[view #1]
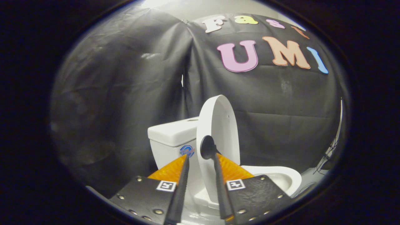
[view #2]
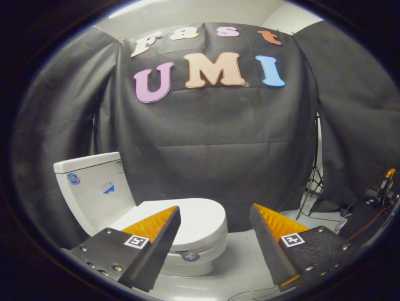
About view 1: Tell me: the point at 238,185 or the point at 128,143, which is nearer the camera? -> point at 238,185
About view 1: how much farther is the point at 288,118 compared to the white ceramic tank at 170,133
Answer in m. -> 0.285
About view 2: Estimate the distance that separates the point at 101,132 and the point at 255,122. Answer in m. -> 1.002
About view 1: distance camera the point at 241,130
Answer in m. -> 0.701
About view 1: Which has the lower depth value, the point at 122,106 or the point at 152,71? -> point at 122,106
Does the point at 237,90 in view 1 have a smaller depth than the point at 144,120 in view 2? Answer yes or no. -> Yes
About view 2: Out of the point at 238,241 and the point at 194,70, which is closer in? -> point at 238,241
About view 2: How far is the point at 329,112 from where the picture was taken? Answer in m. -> 0.583
